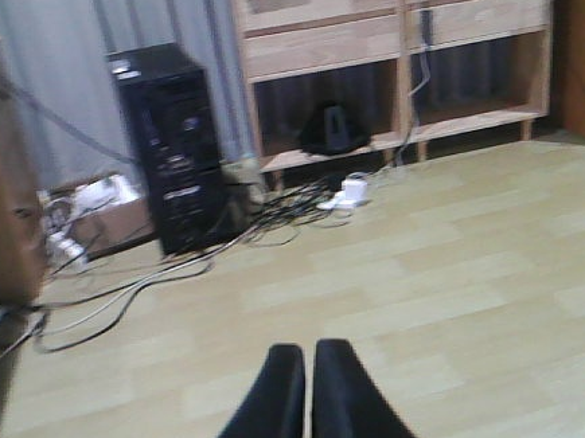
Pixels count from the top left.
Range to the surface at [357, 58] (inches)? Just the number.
93.6

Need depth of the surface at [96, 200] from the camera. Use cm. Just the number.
226.3

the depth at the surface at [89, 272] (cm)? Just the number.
217.0

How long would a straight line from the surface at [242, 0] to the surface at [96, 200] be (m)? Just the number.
0.829

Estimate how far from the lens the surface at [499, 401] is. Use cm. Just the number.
138.8

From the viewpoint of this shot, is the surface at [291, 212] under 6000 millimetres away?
Yes.

